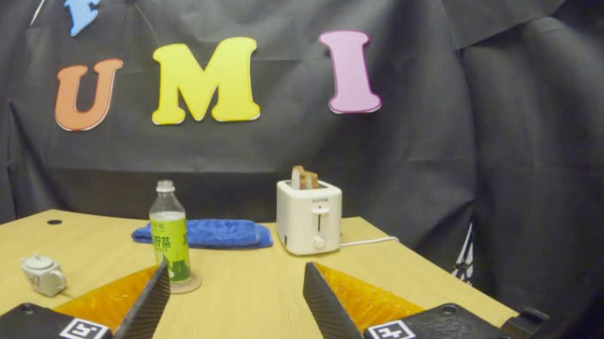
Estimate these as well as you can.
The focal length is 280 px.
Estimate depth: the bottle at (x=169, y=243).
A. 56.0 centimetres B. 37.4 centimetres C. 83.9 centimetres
B
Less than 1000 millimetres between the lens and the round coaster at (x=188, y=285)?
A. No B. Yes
B
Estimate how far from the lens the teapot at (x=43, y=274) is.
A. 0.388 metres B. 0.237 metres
B
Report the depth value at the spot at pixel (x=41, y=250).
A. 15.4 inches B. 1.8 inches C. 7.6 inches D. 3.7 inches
A
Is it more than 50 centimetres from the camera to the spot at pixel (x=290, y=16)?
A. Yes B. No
A
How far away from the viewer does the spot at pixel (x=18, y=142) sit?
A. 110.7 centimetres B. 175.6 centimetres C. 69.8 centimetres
C
